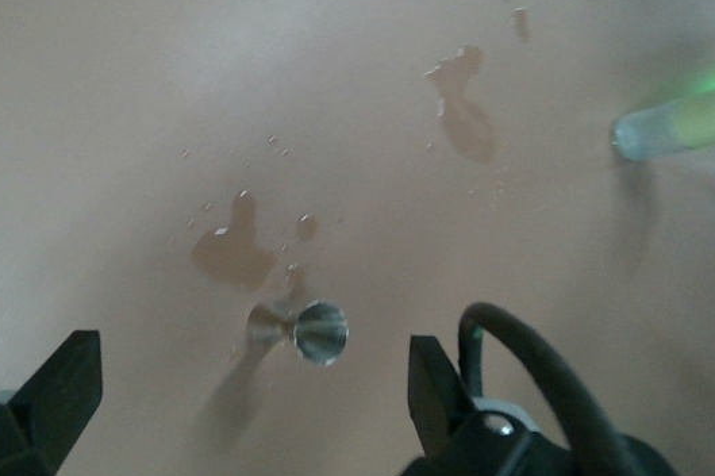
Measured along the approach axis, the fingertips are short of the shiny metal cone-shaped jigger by 25.0 centimeters.
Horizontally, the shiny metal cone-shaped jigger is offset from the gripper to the right.
